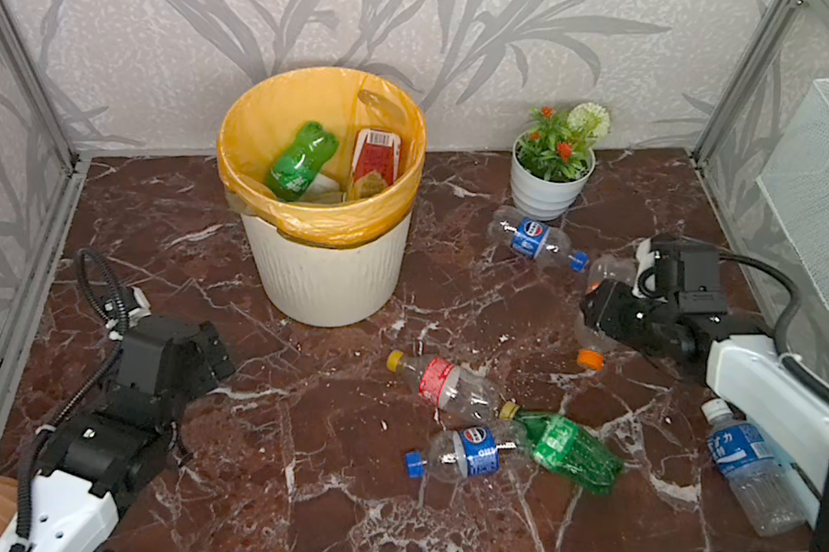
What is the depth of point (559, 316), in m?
1.018
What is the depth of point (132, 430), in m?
0.578
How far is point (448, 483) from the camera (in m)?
0.852
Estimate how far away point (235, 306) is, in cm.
103.1
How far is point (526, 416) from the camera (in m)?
0.910
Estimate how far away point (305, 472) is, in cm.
86.9
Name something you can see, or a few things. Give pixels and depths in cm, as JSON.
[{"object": "green sprite bottle", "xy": [570, 448], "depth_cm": 86.7}, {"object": "potted artificial plant", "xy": [553, 161], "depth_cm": 103.6}, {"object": "white ribbed trash bin", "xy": [309, 285], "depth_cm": 90.4}]
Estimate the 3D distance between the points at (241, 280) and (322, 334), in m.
0.162
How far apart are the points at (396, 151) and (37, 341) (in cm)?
60.2
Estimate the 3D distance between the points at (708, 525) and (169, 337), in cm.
69.9
